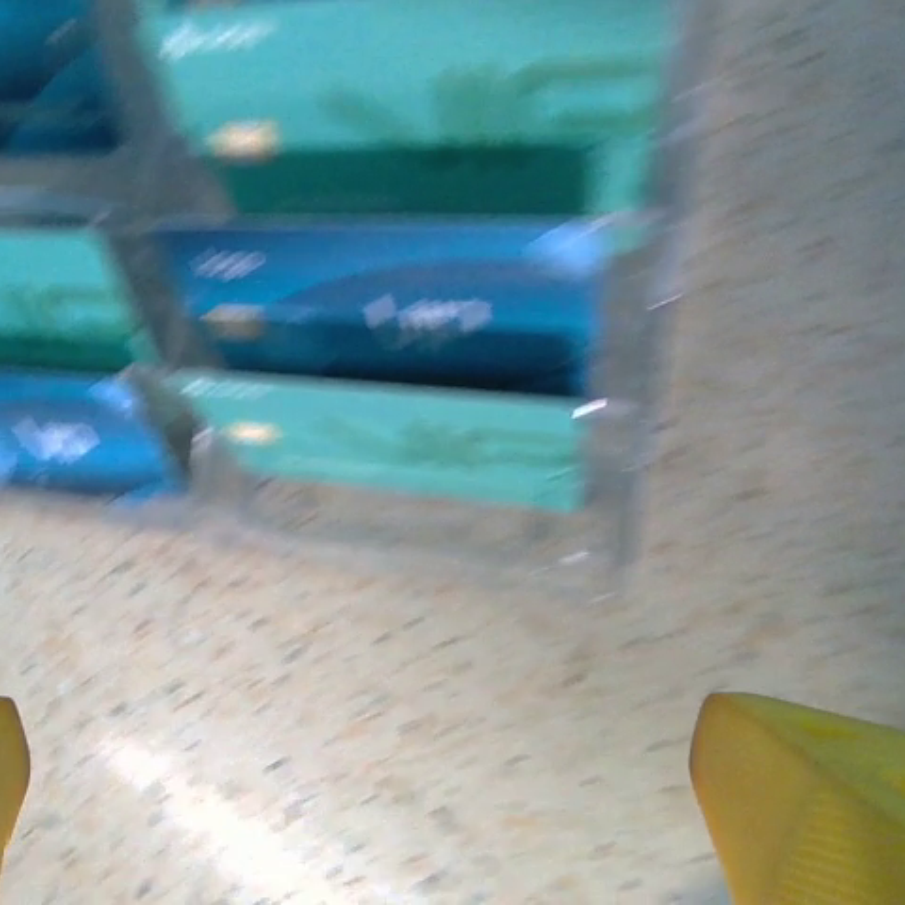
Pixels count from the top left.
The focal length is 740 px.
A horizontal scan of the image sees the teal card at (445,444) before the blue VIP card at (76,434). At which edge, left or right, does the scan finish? Left.
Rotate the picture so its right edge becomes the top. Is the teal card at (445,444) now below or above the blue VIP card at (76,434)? Above.
